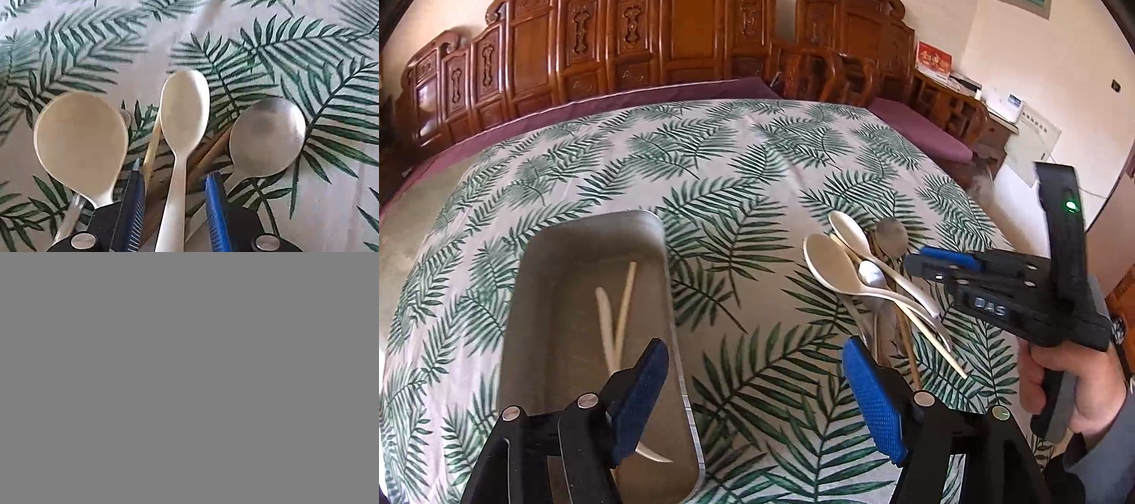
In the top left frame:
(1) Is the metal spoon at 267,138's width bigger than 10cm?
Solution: no
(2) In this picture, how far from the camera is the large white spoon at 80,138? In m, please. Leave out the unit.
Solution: 0.173
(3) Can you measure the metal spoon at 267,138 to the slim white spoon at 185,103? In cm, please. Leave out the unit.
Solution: 5.5
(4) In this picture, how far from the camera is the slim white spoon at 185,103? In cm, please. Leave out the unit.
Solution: 19.6
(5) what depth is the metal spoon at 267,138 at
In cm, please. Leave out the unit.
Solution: 17.2
